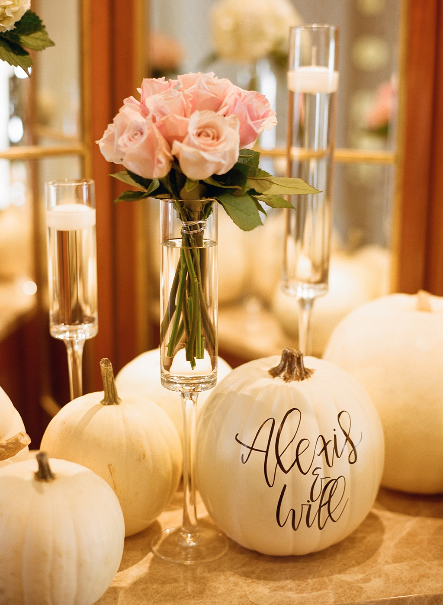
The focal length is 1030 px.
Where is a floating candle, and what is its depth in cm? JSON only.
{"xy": [312, 80], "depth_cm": 146.2}
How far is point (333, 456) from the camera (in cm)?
125.6
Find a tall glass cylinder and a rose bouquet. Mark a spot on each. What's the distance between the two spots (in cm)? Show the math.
Tall glass cylinder: at (187, 351), depth: about 124.1 cm
Rose bouquet: at (195, 176), depth: about 114.9 cm
Offset across the image: about 19.9 cm
Depth offset = 124.1 - 114.9 = 9.2 cm
Distance = sqrt(offset across the image^2 + depth offset^2) = sqrt(19.9^2 + 9.2^2) = 21.9 cm
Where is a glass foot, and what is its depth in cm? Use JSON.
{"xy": [189, 547], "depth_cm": 131.7}
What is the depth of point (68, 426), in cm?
129.7
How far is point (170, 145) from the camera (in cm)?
116.5
